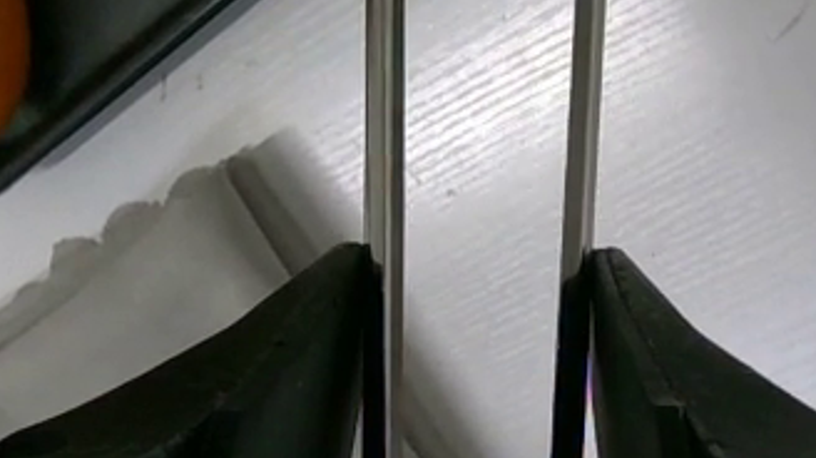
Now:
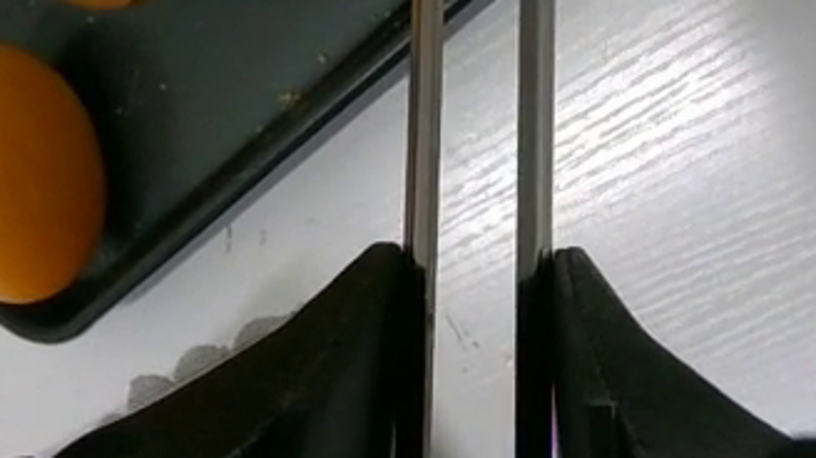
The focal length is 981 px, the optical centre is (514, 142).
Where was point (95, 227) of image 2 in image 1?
[19, 83]
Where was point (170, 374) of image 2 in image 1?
[98, 236]
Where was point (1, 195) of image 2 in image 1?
out of view
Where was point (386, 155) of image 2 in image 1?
out of view
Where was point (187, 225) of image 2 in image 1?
[120, 76]
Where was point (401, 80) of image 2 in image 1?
out of view
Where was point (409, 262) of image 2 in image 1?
on the gripper
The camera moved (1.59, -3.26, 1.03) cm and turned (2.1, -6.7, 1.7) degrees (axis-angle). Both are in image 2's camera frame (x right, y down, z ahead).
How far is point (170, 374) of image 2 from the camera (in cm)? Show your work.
Match in image 1: (98, 236)
Lens distortion: small
Corrected for the turn = (98, 236) rotated by (-2.1, 6.7, -1.7) degrees = (229, 278)
Disparity in y = 278 - 374 = -96 px
Pixels from centre = 278 - 142 = 136 px
Depth = (focal length * move down - pixels from centre * move ahead) / disparity = (981 * (-3.26) - 136 * 1.03) / (-96) = (-3198.06 - 140.08) / (-96) = -3338.14 / (-96) = 34.8 cm
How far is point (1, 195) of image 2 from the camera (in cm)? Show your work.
Match in image 1: out of view, so can't triangulate
Depth by eye: about 30.2 cm
